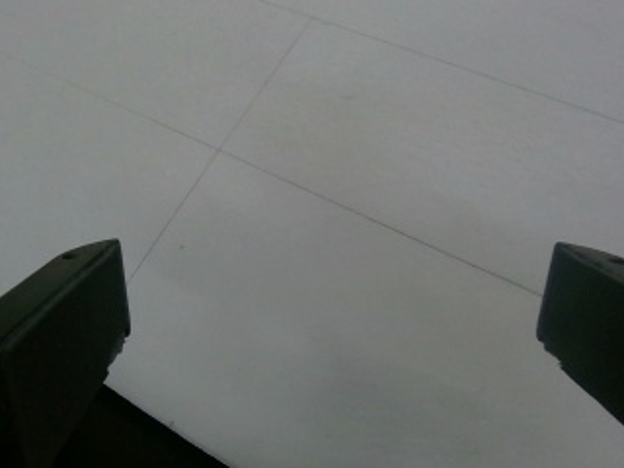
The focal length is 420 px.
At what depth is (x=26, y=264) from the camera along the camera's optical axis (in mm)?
178

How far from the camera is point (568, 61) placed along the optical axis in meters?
0.208

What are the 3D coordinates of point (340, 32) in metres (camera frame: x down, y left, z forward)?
(-0.104, -0.014, 0.220)

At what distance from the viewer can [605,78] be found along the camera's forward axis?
0.203 m

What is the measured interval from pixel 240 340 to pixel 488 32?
19.2 cm

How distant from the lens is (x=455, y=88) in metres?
0.204

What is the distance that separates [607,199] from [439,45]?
0.343ft

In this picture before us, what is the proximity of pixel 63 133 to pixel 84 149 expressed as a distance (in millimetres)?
16

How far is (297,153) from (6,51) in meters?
0.178

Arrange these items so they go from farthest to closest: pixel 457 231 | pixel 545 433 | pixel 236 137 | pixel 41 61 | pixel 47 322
pixel 41 61, pixel 236 137, pixel 457 231, pixel 545 433, pixel 47 322

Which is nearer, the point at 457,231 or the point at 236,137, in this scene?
the point at 457,231

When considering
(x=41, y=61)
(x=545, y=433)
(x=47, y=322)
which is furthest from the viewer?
(x=41, y=61)

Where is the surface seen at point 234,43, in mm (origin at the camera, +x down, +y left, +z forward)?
(-100, 41, 220)

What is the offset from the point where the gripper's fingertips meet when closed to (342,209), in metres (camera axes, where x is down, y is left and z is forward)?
(-0.019, -0.009, 0.070)

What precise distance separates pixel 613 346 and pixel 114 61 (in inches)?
9.48

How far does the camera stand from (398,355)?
0.525 feet

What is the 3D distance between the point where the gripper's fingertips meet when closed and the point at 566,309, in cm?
5.4

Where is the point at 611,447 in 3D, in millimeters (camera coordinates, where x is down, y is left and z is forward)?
(72, -101, 147)

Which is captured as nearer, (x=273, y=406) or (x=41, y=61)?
(x=273, y=406)

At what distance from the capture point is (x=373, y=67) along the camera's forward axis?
0.211 meters

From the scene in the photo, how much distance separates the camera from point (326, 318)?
0.544 ft

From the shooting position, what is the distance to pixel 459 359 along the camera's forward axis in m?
0.159

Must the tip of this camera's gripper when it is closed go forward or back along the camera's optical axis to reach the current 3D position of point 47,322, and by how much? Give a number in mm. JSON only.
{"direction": "back", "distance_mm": 48}

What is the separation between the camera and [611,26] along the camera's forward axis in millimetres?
215

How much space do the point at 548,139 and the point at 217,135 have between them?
15.0cm

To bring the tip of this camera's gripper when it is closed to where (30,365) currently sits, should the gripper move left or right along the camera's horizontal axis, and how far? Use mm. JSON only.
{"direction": "left", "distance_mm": 45}
